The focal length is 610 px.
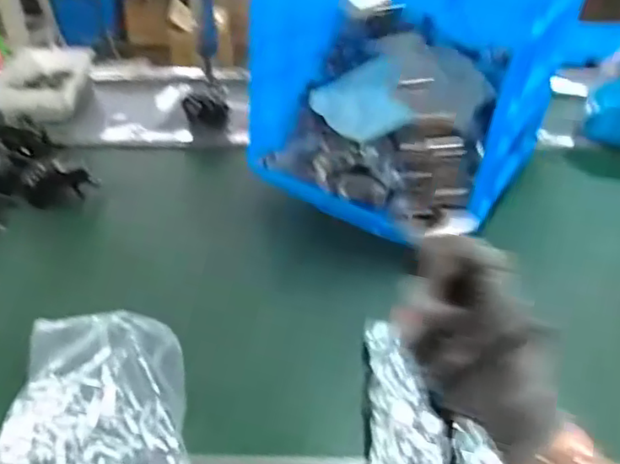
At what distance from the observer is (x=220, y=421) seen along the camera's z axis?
34.30 inches

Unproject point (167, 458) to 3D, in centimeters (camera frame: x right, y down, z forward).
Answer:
(-14.1, 22.2, 60.1)

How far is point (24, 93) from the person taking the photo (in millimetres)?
1097

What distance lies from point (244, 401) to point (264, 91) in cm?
46.1

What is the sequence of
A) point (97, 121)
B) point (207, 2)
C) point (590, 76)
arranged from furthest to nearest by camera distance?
point (590, 76) > point (97, 121) > point (207, 2)

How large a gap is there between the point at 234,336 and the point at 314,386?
137mm

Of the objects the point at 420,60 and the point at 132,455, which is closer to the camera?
the point at 132,455

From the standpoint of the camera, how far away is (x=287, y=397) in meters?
0.878

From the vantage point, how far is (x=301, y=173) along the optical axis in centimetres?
93.0

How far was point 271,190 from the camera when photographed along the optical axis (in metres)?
0.938

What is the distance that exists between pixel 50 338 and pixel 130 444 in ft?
0.517

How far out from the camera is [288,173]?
940 millimetres

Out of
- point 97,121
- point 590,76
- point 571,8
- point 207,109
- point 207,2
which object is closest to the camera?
point 571,8

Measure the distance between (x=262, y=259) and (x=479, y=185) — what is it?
332 millimetres

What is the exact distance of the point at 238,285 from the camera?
905mm

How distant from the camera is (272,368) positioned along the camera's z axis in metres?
0.889

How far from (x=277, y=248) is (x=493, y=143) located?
0.347 meters

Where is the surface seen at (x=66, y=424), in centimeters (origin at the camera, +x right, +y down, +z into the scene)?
(-24.8, 19.4, 61.4)

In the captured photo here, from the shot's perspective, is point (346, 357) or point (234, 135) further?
point (234, 135)

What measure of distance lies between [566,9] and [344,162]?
1.215ft

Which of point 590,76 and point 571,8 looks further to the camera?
point 590,76

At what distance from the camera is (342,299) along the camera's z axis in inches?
35.36

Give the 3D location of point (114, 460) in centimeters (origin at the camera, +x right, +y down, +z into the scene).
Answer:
(-19.2, 22.2, 59.5)
